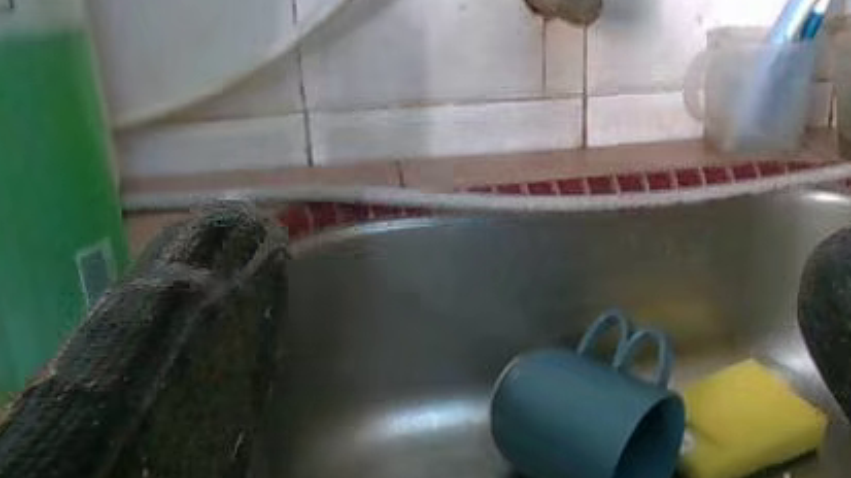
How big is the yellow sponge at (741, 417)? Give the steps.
True size ~ 6.9 cm
Endpoints: (722, 370), (764, 471)
Apparent size = sqrt((764 - 722)**2 + (471 - 370)**2) = 109 px
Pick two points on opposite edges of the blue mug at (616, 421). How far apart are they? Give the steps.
True size ~ 10.9 cm
Endpoints: (518, 356), (676, 460)
Apparent size = sqrt((676 - 518)**2 + (460 - 356)**2) = 189 px
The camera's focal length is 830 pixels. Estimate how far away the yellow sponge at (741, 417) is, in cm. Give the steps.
Distance = focal length * true size / apparent size = 830 * 6.9 / 109 = 52.5 cm
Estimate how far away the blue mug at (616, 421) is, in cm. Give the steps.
Distance = focal length * true size / apparent size = 830 * 10.9 / 189 = 47.9 cm
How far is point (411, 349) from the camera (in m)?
0.512
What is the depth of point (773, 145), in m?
0.547
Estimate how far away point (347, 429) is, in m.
0.494
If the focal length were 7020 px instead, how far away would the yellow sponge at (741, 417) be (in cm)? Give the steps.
Distance = focal length * true size / apparent size = 7020 * 6.9 / 109 = 444.4 cm
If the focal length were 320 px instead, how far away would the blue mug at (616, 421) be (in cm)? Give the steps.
Distance = focal length * true size / apparent size = 320 * 10.9 / 189 = 18.5 cm
